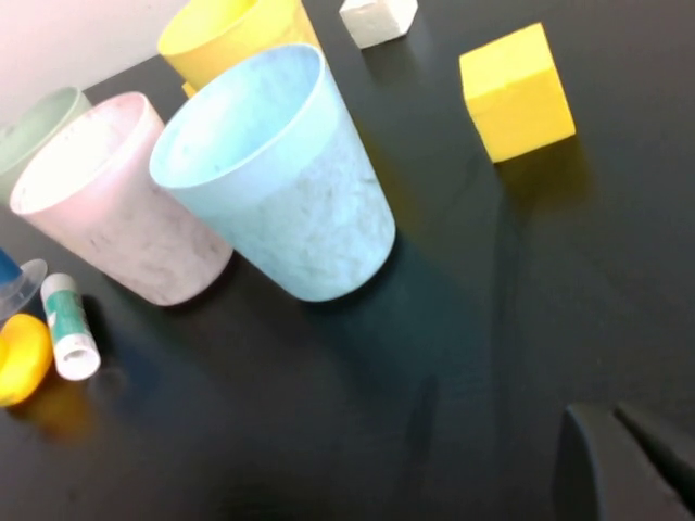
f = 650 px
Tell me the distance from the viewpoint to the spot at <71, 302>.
33.6 cm
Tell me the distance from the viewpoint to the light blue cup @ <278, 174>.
20.5 cm
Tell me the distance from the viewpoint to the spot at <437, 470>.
19.0 cm
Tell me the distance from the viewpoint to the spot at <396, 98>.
32.3 cm
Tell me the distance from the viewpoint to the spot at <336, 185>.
22.0 cm
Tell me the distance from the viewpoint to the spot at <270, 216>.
21.6 cm
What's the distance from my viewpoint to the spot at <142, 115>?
26.3 cm
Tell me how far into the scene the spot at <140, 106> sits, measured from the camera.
28.5 cm
